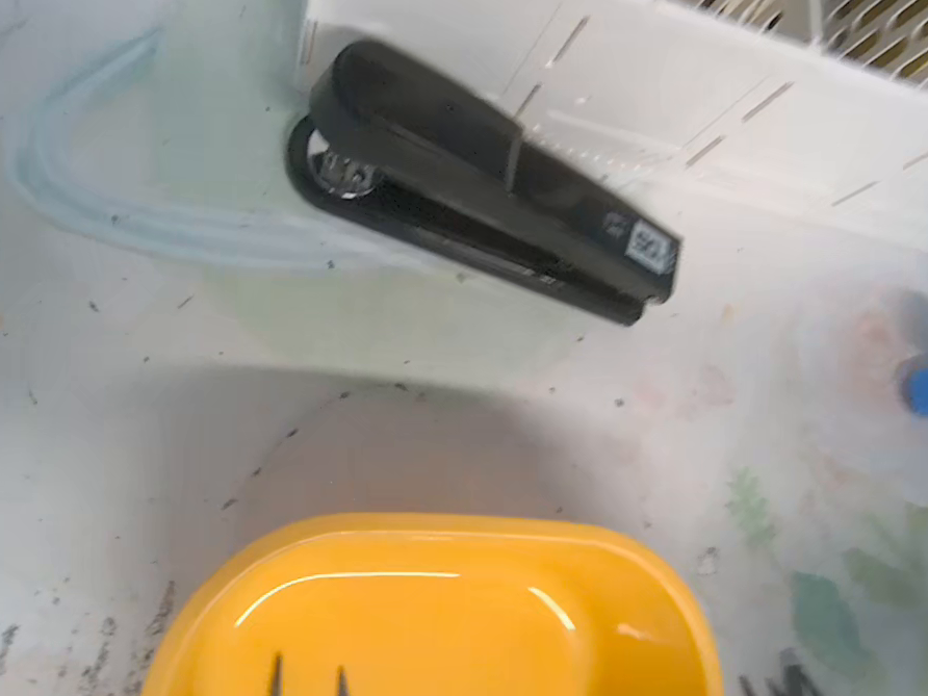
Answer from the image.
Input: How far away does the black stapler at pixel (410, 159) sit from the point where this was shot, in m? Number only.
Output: 0.222
